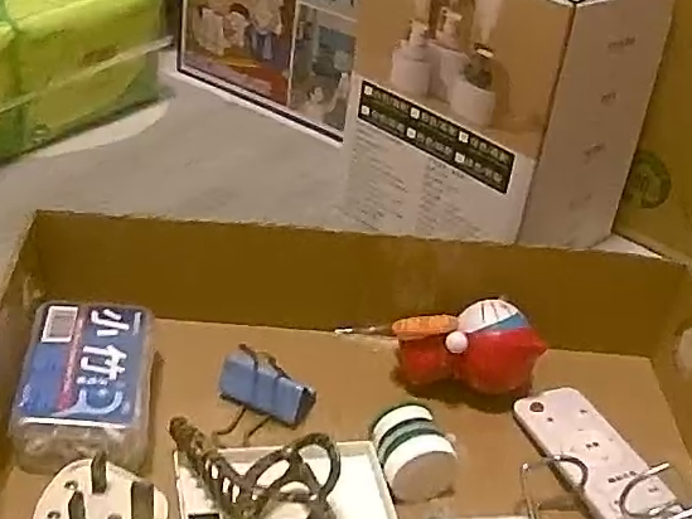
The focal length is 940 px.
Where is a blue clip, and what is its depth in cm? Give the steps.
Position in the image: (250, 377)
Edges: (222, 365), (306, 410)
Apparent size = sqrt((306 - 222)^2 + (410 - 365)^2) = 95 px
Actual size: about 4.4 cm
Distance from the camera = focal length * actual size / apparent size = 940 * 4.4 / 95 = 43.5 cm
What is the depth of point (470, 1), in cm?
44.3
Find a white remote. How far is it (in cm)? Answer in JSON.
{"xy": [600, 467], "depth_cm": 40.4}
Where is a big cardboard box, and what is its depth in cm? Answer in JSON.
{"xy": [635, 331], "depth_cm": 48.0}
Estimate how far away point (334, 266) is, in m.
0.46
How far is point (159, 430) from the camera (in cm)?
42.3
